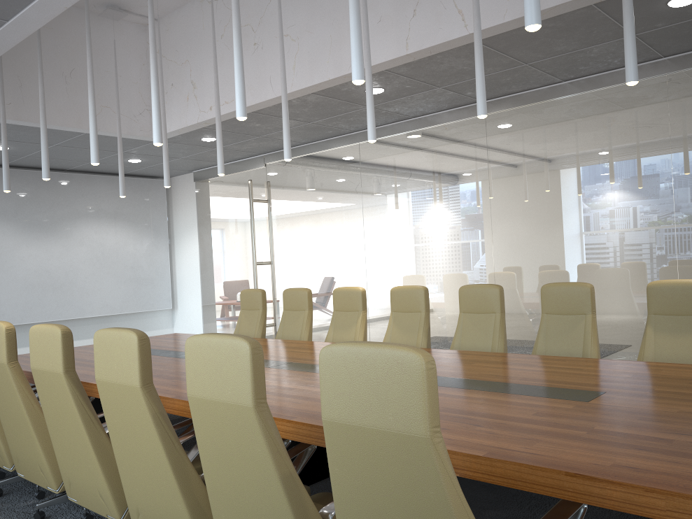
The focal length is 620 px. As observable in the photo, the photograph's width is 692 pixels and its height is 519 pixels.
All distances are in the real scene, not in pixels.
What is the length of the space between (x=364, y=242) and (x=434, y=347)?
181cm

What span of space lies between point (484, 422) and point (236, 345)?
1.23 m

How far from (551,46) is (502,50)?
1.43ft

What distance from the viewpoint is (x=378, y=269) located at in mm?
8612

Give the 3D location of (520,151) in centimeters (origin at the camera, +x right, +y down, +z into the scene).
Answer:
(202, -125, 715)

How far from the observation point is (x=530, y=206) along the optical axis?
7.09 m

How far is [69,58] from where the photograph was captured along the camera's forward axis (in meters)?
7.57

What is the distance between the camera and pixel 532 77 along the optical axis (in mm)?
6533

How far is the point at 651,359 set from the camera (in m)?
4.58

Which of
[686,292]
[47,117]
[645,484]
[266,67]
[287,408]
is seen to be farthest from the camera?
[47,117]

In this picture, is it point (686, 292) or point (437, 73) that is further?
point (437, 73)

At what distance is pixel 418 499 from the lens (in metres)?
1.88

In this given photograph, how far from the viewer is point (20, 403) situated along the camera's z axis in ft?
13.0

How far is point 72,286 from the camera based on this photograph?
1047cm

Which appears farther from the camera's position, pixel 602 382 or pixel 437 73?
pixel 437 73

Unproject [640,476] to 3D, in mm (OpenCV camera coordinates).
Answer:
(981, 724, 2065)

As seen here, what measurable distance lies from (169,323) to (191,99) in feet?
18.4

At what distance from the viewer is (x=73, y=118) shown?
7.57 m

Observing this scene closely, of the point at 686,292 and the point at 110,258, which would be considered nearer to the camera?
the point at 686,292

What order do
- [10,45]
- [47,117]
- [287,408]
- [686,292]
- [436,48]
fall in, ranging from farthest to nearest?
[47,117] → [436,48] → [10,45] → [686,292] → [287,408]

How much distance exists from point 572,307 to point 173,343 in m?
4.12

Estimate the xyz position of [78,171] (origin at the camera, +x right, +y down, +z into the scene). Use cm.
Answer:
(-461, -153, 1072)

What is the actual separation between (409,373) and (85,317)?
401 inches
